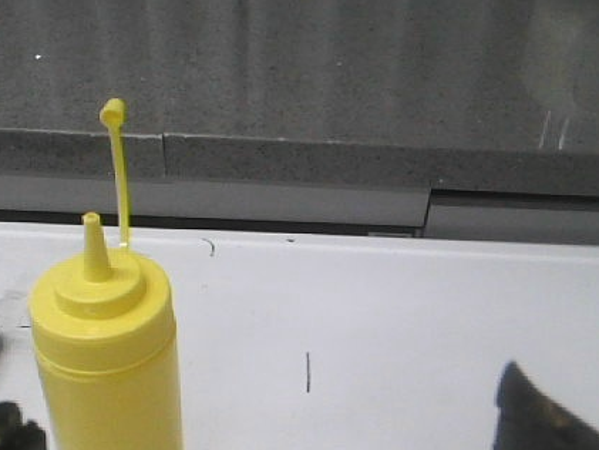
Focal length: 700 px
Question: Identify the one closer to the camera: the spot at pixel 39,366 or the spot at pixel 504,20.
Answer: The spot at pixel 39,366

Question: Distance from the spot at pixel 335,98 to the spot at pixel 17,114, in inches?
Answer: ~10.7 inches

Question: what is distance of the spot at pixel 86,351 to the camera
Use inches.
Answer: ~10.7 inches

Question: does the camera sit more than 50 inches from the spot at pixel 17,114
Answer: Nope

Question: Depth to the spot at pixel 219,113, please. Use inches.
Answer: ~23.4 inches

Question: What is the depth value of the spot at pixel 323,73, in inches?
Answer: ~26.6 inches

